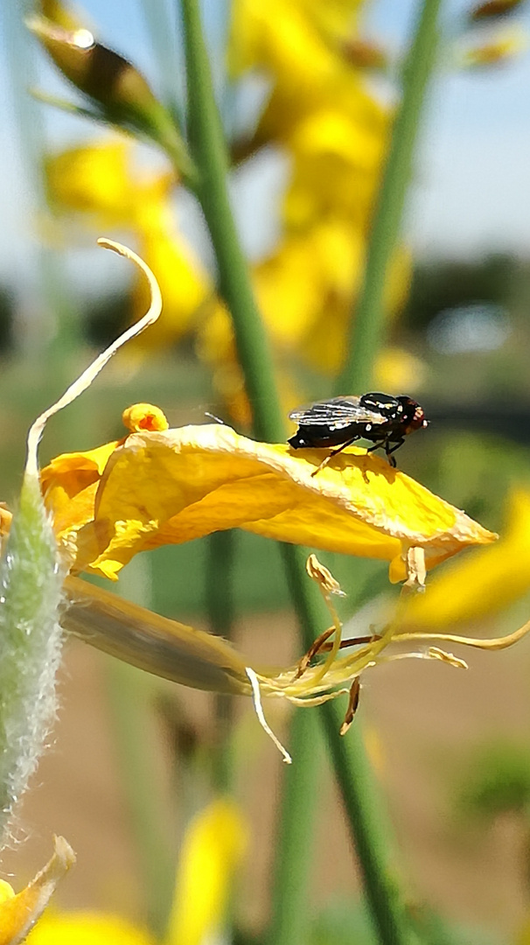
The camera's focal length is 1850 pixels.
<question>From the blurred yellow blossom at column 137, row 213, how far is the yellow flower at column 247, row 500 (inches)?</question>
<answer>4.3in</answer>
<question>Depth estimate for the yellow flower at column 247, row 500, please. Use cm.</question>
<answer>8.1cm</answer>
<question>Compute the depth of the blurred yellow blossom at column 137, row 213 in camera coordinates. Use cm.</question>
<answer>18.5cm</answer>
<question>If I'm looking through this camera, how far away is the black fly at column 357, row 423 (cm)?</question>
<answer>8.9cm</answer>
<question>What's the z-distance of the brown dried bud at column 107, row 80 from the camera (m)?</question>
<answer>0.100m</answer>
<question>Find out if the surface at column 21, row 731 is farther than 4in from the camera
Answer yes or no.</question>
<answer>No</answer>
